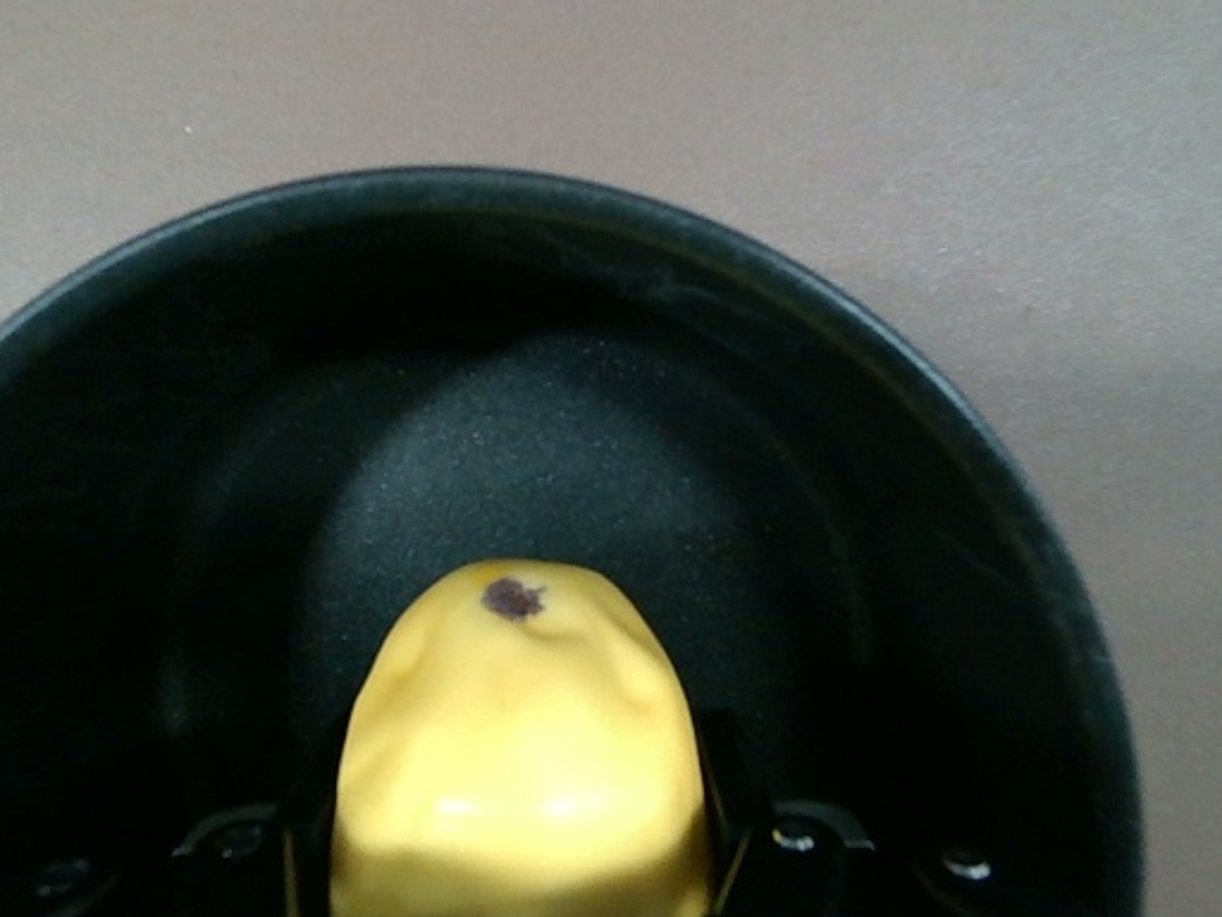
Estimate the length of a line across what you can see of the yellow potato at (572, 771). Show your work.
Real size ≈ 4.6 cm
Edge pixels: (340, 771), (700, 771)
Size in pixels = 700 - 340 = 360 px
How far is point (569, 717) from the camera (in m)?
0.113
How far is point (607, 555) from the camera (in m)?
0.195
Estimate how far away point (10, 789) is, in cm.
15.2
